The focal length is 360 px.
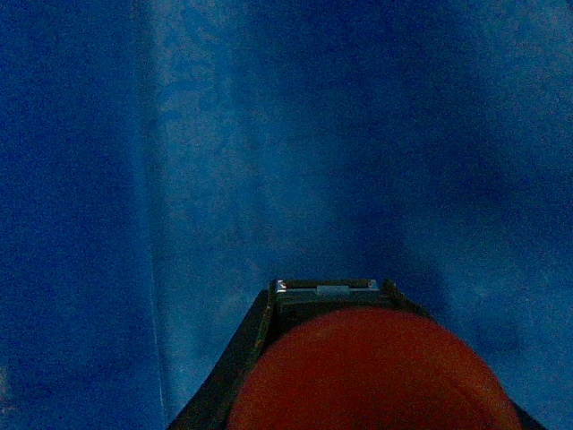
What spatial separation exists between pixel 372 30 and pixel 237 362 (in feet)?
0.702

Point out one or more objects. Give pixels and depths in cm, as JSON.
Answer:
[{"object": "red button", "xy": [376, 377], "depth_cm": 5.8}]

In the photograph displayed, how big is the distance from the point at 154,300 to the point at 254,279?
0.050m

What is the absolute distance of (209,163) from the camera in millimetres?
203

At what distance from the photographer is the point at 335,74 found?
0.700 ft

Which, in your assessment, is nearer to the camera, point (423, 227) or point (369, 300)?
point (369, 300)

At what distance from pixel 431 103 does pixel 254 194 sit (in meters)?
0.112

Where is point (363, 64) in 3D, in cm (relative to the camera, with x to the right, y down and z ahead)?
(4.1, -9.4, 21.4)

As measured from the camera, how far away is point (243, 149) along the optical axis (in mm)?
204

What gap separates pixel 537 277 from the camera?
0.172 metres

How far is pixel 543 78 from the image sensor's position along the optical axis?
0.649 feet

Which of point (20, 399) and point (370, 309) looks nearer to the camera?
point (370, 309)

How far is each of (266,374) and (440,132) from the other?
0.586 ft

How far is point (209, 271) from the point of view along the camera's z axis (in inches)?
7.30

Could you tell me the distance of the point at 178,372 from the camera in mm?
170

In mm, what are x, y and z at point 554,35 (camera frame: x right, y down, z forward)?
(146, -106, 203)

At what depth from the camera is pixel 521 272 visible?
173mm

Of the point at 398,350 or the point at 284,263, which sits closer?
the point at 398,350
